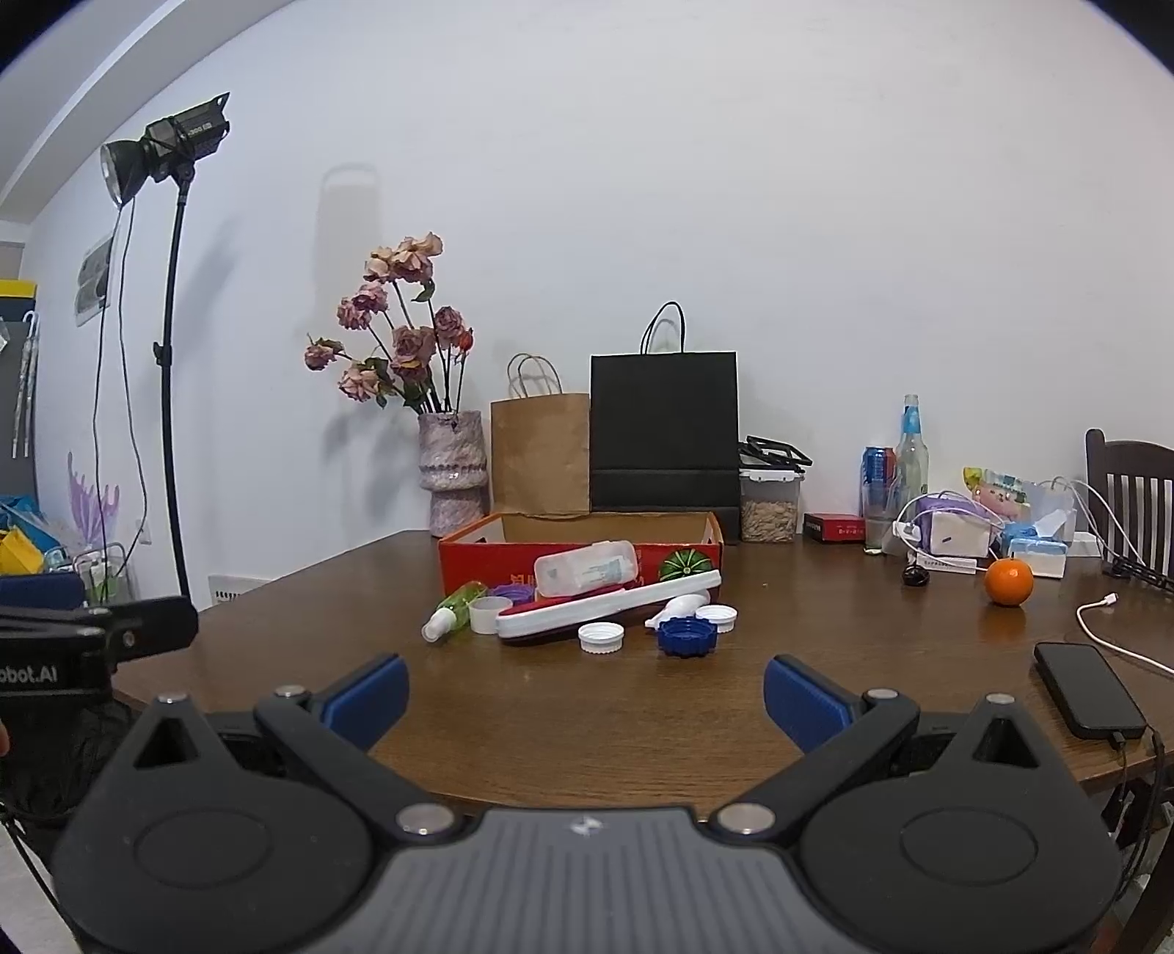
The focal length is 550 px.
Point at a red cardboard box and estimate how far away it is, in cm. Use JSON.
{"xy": [495, 551], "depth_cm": 61.8}
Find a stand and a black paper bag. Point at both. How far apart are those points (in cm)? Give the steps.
Stand: at (185, 173), depth ≈ 76.1 cm
Black paper bag: at (662, 412), depth ≈ 89.5 cm
Gap across the image ≈ 118.4 cm
Depth gap = 89.5 - 76.1 = 13.4 cm
Total distance = sqrt(gap across the image^2 + depth gap^2) = sqrt(118.4^2 + 13.4^2) = 119.2 cm
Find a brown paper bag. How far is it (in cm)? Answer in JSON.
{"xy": [540, 432], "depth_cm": 99.8}
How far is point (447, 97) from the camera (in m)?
0.95
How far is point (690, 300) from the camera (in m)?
0.95
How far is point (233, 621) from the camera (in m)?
0.56
